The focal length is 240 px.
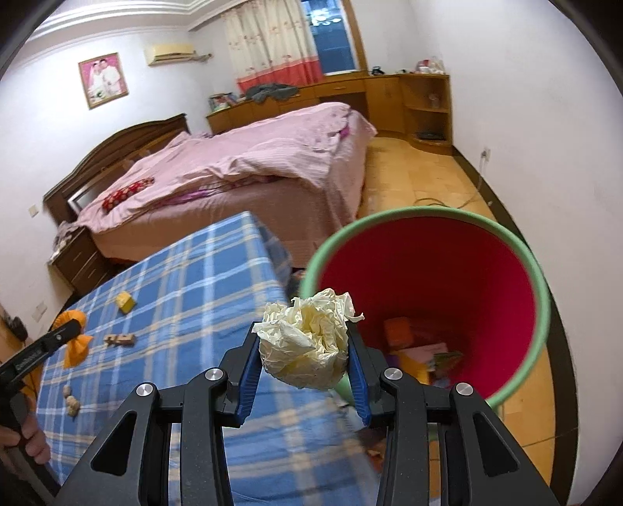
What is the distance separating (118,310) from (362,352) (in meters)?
0.403

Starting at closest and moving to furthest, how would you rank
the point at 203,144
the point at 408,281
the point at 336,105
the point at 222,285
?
the point at 222,285 < the point at 408,281 < the point at 336,105 < the point at 203,144

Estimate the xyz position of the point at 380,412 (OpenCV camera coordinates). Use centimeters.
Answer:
(2.3, 4.5, 6.2)

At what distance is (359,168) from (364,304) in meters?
1.181

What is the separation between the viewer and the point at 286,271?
0.579 m

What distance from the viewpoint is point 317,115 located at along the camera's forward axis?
1367mm

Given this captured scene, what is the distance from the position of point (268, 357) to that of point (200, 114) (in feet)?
12.547

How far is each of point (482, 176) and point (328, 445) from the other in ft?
5.654

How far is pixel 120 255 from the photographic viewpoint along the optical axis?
133.8cm

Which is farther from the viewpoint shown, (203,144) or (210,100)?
(210,100)

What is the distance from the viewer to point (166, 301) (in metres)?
0.294

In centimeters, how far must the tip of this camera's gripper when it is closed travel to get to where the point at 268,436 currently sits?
9.7

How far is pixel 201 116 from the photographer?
2.803 metres

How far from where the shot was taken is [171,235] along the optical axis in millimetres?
1028

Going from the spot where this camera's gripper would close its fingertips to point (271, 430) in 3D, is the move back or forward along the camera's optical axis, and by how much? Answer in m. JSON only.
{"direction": "forward", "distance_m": 0.021}

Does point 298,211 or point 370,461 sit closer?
point 370,461

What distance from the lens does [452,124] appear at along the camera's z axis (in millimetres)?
1613

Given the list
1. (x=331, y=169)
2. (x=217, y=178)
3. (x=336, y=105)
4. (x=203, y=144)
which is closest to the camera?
(x=331, y=169)

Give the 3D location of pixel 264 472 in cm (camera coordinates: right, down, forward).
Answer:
(-3.0, 14.8, 12.4)

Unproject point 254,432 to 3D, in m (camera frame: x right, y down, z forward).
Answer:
(-0.039, 0.127, 0.150)

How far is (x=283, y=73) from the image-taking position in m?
2.481

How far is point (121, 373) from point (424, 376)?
420 mm

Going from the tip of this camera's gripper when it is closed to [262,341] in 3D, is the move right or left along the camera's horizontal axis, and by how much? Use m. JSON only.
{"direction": "left", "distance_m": 0.019}

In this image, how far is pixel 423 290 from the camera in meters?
0.340

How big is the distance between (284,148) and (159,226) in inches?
28.46

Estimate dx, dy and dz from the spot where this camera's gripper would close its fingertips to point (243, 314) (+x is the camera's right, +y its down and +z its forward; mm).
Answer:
(-67, 14, 116)

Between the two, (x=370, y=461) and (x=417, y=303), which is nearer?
(x=370, y=461)
